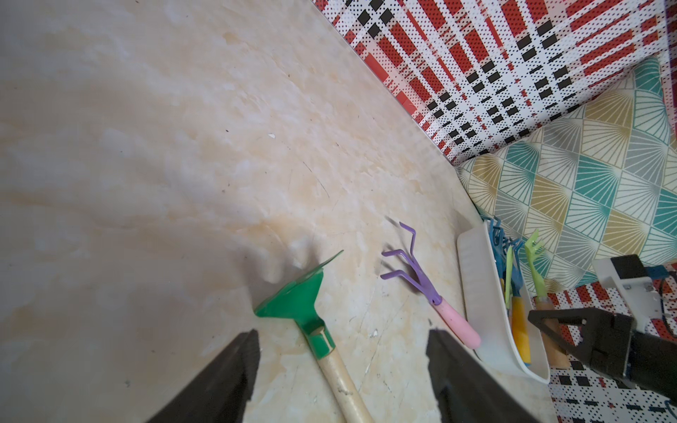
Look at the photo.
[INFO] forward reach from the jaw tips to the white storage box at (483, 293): 8.9 inches
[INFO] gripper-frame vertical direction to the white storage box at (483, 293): down
